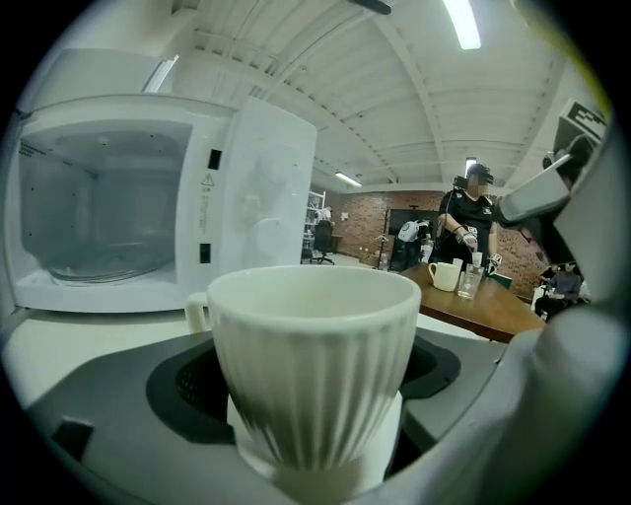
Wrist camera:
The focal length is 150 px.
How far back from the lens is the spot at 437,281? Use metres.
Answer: It's 0.471 metres away.
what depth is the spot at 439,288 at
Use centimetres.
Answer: That's 46.8 centimetres.
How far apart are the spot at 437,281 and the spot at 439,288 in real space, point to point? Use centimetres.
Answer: roughly 2.9 centimetres
